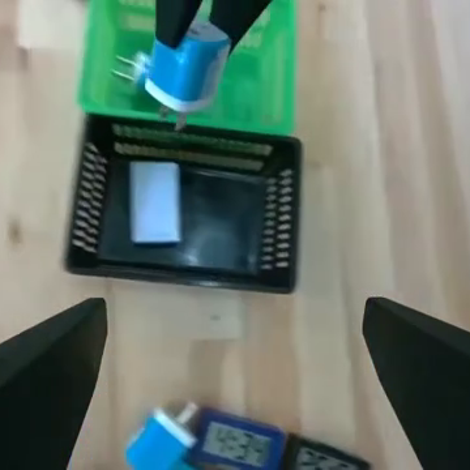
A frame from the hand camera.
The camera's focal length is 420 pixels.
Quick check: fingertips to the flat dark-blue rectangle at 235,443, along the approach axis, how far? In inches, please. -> 5.5 in
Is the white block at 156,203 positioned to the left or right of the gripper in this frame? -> left
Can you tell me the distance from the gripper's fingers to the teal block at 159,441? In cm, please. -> 21.0 cm
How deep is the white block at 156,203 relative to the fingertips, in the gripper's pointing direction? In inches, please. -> 8.4 in
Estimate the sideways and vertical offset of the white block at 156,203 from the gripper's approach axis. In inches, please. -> left 1.8 in and down 1.1 in
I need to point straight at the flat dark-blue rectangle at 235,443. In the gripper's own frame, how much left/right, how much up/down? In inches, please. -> right 0.6 in and down 7.4 in
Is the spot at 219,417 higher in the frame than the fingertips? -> no
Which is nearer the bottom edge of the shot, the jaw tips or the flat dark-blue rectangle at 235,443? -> the flat dark-blue rectangle at 235,443
